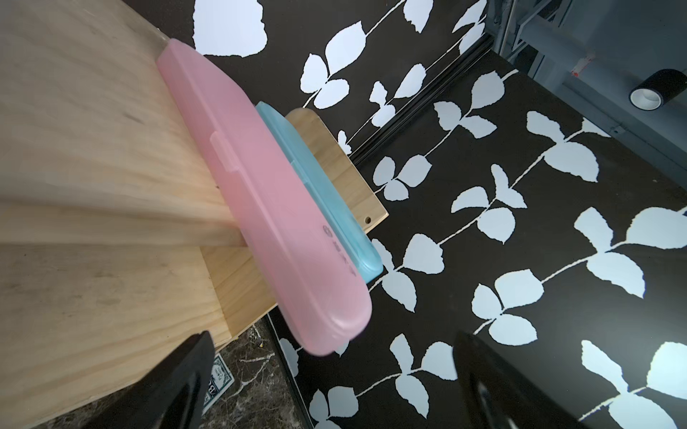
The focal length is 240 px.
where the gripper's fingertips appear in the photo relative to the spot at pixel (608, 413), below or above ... above
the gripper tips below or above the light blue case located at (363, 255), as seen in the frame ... below
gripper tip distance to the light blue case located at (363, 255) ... 118mm
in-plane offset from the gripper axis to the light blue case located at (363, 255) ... right 23mm, then down 42mm
